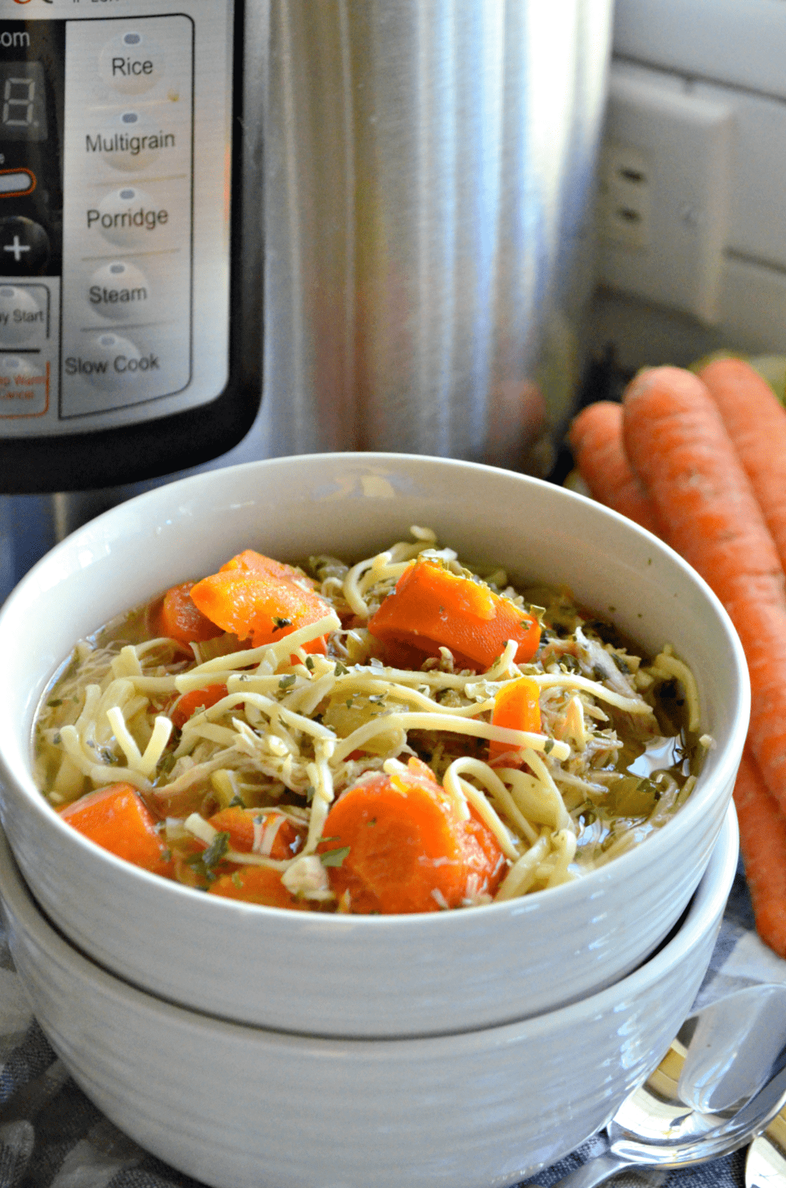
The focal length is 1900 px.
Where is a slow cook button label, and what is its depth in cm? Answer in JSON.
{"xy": [113, 361], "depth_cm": 52.4}
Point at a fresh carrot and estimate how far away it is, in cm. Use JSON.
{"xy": [406, 848], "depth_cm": 42.4}
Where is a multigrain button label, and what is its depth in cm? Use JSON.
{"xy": [128, 143], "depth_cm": 49.8}
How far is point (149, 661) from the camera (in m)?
0.51
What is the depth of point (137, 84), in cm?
49.3
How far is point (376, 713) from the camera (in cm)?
46.5
